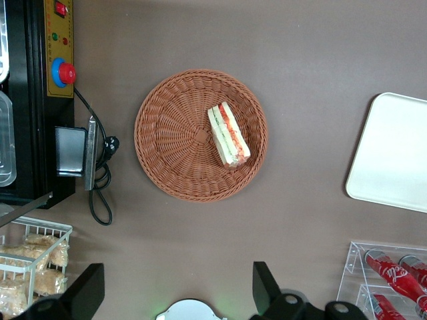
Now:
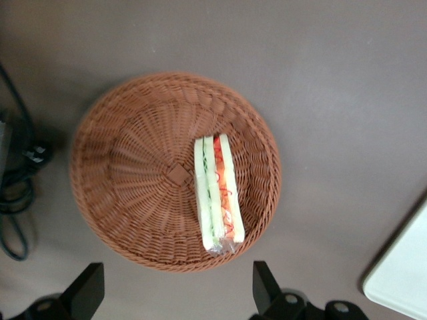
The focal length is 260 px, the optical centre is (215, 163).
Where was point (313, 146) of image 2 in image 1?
[283, 98]
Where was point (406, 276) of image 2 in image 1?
[374, 174]
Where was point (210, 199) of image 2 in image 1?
[224, 137]
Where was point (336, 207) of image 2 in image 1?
[310, 136]
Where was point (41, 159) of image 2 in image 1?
[113, 146]
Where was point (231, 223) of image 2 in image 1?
[240, 146]
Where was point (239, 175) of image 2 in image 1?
[240, 127]
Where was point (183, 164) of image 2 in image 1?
[203, 128]
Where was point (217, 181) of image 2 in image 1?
[226, 127]
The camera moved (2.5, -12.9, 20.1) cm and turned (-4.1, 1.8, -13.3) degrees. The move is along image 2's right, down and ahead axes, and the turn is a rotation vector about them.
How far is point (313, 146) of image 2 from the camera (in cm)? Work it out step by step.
Same point in image 1: (283, 98)
Lens distortion: small
Without the rotation = (283, 98) rotated by (4.1, -1.8, 13.3) degrees = (291, 95)
Shift in y = 95 − 146 = -51 px
Pixels from centre = 95 − 163 = -68 px
Depth = (focal length × move down − pixels from centre × move ahead) ÷ shift = (260 × (-12.9) − (-68) × 20.1) ÷ (-51) = (-3354 − (-1366.8)) ÷ (-51) = -1987.2 ÷ (-51) = 39.0 cm
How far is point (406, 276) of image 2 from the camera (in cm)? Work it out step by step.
Same point in image 1: (374, 174)
Lens distortion: small
Without the rotation = (374, 174) rotated by (4.1, -1.8, 13.3) degrees = (358, 190)
Shift in y = 190 − 276 = -86 px
Pixels from centre = 190 − 163 = 27 px
Depth = (focal length × move down − pixels from centre × move ahead) ÷ shift = (260 × (-12.9) − 27 × 20.1) ÷ (-86) = (-3354 − 542.7) ÷ (-86) = -3896.7 ÷ (-86) = 45.3 cm
